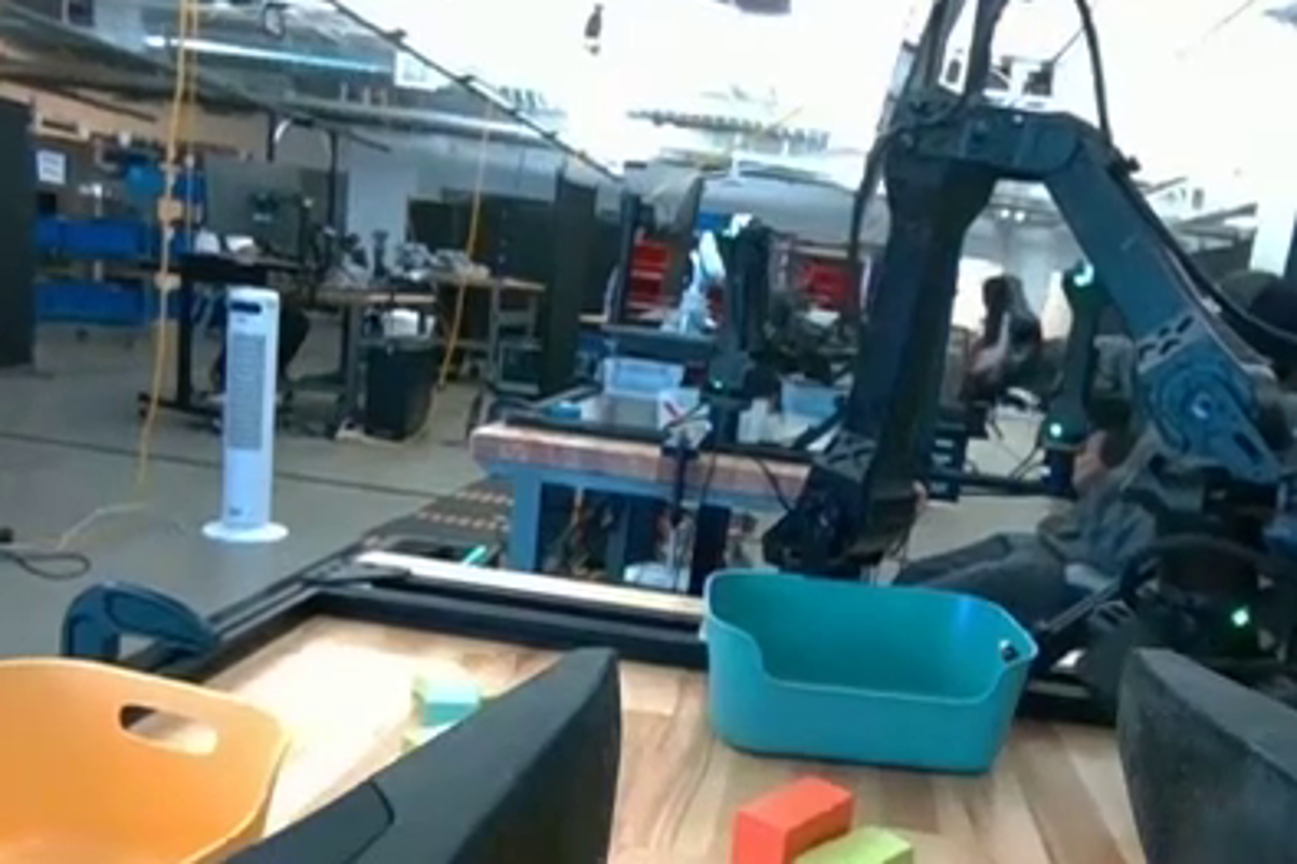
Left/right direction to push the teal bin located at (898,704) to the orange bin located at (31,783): left.
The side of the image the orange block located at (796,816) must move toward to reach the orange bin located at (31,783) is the left.
